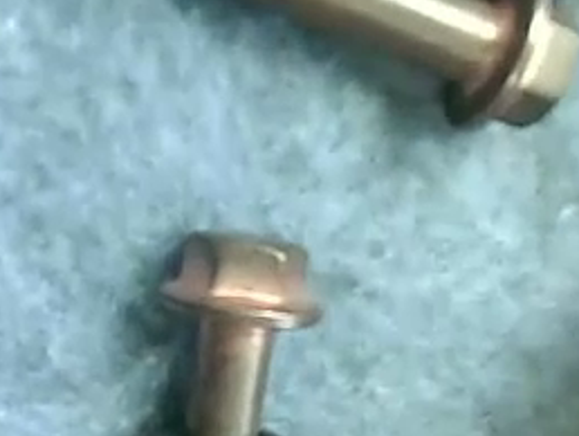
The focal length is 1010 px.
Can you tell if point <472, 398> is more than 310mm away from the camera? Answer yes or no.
no

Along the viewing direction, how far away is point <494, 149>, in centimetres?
14.4cm

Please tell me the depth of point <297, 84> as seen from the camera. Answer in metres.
0.135m

